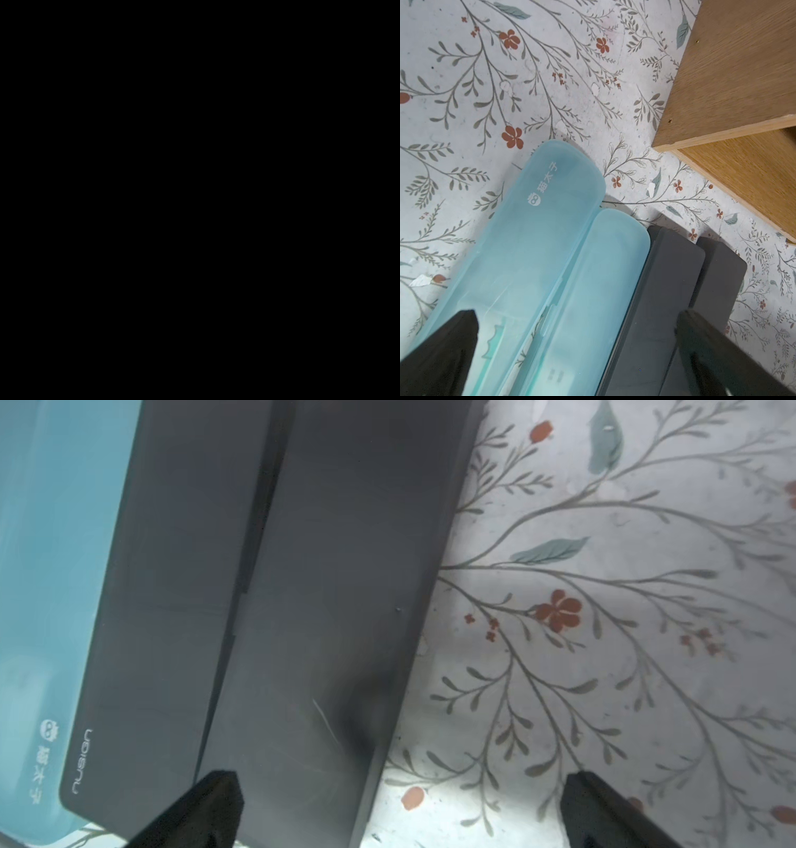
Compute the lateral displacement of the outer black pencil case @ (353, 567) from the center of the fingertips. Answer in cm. left by 1.9
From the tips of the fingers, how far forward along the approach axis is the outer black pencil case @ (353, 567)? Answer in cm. 6.1
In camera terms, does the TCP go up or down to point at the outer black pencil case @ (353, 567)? up
